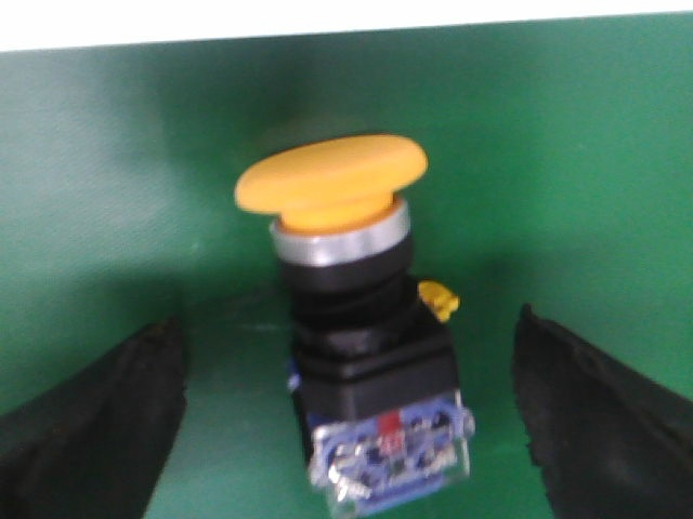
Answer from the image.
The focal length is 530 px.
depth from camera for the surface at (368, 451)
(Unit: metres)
0.109
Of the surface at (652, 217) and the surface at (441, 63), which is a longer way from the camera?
surface at (652, 217)
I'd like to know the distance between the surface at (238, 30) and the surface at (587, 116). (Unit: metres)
0.081
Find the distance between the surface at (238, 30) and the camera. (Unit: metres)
0.106
